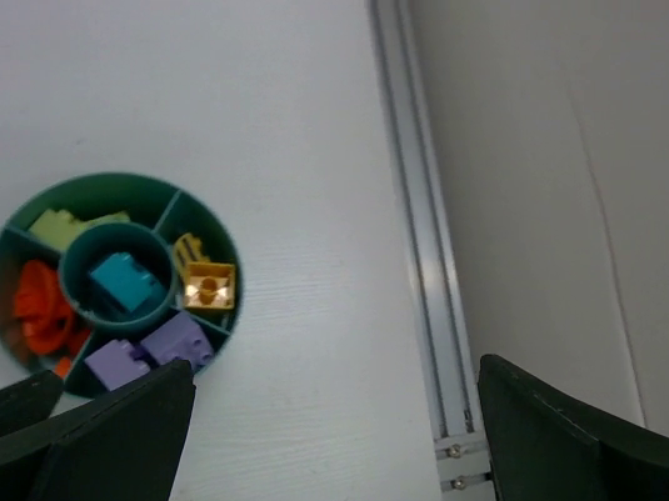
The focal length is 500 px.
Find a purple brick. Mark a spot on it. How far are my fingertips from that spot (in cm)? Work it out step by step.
Where the fingertips would meet: at (335, 367), depth ≈ 14.9 cm
Purple brick: at (113, 362), depth ≈ 28.0 cm
Forward = object depth - fingertip depth = 28.0 - 14.9 = 13.1 cm
Right of the fingertips ≈ -13.1 cm
Down from the fingertips ≈ 1.5 cm
Straight-line distance = √(forward² + right² + down²) = √(13.1² + (-13.1)² + 1.5²) = 18.6 cm
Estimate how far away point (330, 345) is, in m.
0.442
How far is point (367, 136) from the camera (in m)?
0.500
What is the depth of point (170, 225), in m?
0.344
